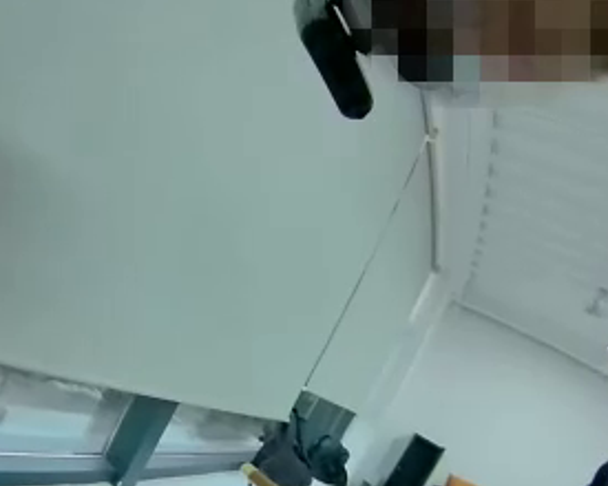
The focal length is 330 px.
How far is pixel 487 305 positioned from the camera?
3943 millimetres

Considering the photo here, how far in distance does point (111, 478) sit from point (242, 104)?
110.3 cm

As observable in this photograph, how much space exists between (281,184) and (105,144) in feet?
1.80

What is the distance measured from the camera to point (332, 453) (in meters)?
2.03

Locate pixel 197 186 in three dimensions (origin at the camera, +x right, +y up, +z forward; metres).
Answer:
(-0.229, 0.134, 0.747)

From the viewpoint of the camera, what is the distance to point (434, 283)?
11.594 ft

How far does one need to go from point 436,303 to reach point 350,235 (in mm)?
2401

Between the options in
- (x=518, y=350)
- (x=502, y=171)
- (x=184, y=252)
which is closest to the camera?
(x=184, y=252)

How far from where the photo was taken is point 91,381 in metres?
0.56

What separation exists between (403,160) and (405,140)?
103 mm

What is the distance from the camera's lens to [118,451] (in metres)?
0.75

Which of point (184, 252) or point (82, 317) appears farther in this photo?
point (184, 252)

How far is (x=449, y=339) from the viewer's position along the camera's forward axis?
12.573ft

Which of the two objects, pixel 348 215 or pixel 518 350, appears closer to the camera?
pixel 348 215

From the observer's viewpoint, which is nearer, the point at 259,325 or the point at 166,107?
the point at 166,107

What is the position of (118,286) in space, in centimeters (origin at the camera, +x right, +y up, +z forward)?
(-36.6, -6.9, 60.1)

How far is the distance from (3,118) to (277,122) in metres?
0.67

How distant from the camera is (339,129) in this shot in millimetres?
1239

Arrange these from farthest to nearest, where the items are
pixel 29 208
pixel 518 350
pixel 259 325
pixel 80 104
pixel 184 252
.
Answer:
pixel 518 350 > pixel 259 325 > pixel 184 252 > pixel 80 104 > pixel 29 208

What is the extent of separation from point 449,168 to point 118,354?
95.33 inches

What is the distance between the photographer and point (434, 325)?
11.572ft

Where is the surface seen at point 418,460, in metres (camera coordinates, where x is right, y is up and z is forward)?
(1.337, -2.144, 3.030)

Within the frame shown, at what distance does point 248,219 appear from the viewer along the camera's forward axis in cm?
92.3
